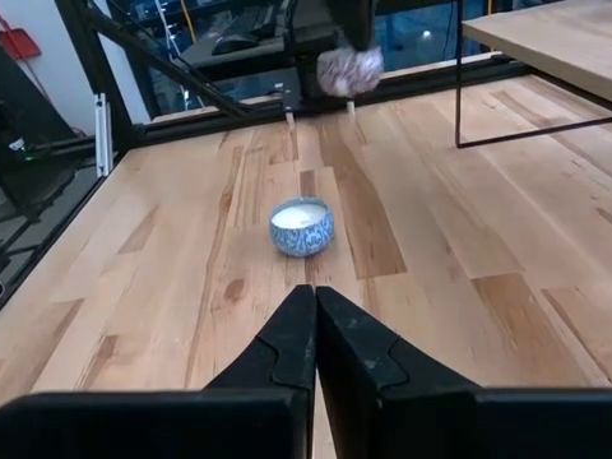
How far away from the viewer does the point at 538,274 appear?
0.332 m

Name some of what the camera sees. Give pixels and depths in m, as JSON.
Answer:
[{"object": "blue-patterned candle", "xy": [301, 226], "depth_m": 0.382}]

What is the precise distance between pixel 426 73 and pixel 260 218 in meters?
0.495

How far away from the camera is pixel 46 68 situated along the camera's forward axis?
10.492 ft

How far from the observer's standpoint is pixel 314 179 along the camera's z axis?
1.741ft

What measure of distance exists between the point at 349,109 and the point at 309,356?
692mm

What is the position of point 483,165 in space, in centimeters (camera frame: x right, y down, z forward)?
(20.4, -7.4, 49.0)

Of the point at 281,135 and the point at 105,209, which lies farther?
the point at 281,135

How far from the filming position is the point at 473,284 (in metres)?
0.334

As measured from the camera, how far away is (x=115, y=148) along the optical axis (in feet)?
2.462

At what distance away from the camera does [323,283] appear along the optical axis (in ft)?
1.196

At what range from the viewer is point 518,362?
0.889 feet

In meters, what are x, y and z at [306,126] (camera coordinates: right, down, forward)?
(0.000, -0.172, 0.695)

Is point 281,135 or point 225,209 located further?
point 281,135

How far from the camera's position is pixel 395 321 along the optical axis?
1.031 feet

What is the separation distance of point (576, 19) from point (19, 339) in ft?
1.903

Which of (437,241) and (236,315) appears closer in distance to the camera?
(236,315)

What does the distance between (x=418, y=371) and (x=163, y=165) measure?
2.169ft
